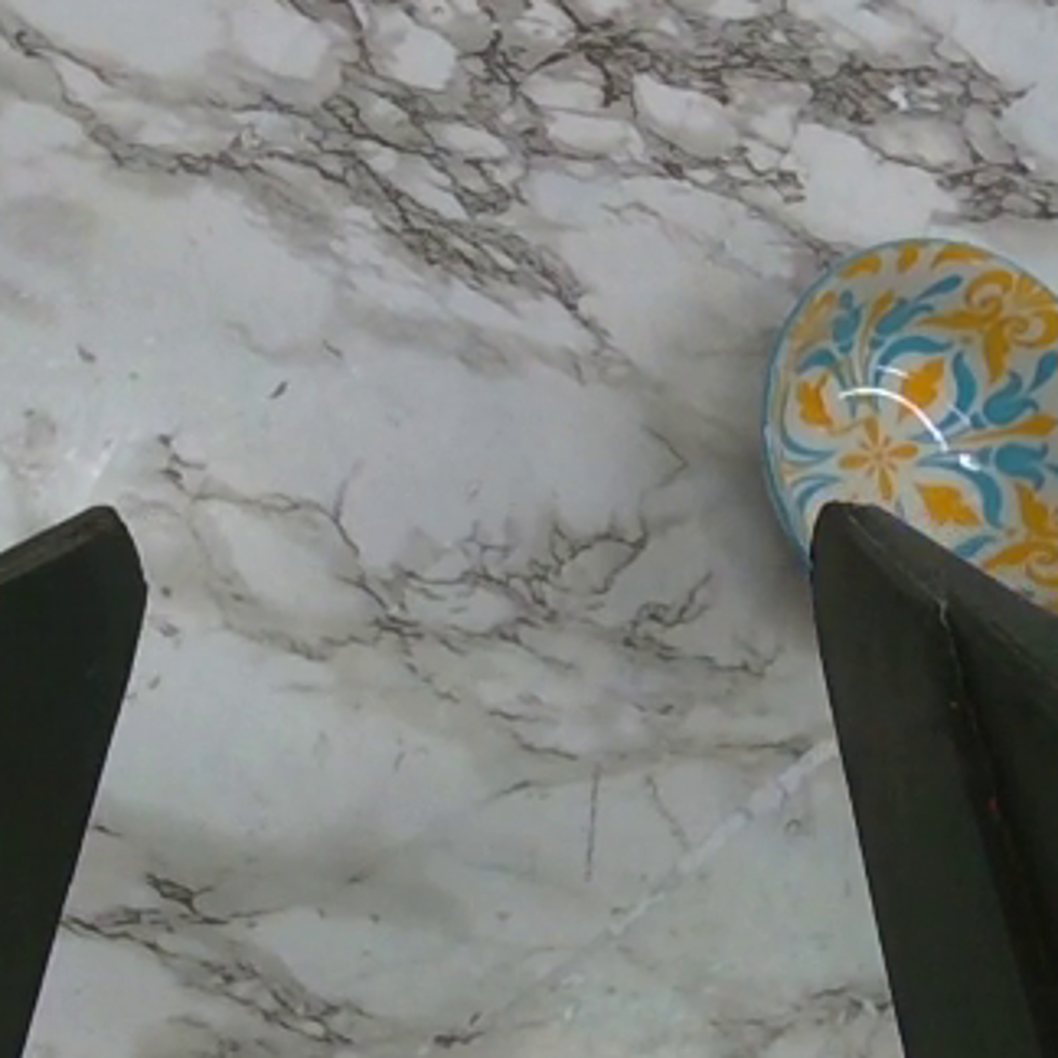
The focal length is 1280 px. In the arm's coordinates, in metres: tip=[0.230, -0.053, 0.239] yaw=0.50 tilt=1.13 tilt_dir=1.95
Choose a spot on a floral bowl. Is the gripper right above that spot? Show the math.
Floral bowl: at (935, 390)
Where the gripper would land: (309, 622)
Error right in the picture ≈ 0.201 m
Error up in the picture ≈ 0.075 m
Picture right, in the arm's axes = (cos(yaw), sin(yaw)) = (cos(0.50), sin(0.50)) = (0.878, 0.479)
Picture up, in the arm's axes = (-sin(yaw), cos(yaw)) = (-0.479, 0.878)
Move = error right × picture right + error up × picture up = 0.201 × (0.878, 0.479) + 0.075 × (-0.479, 0.878) = (0.141, 0.162) m
Goal = tip + move = (0.230, -0.053) + (0.141, 0.162) = (0.371, 0.109) m
Distance to move = √(0.141² + 0.162²) = 0.215 m
Lined up (within 0.02 m)? 0.215 ≥ 0.02, so no
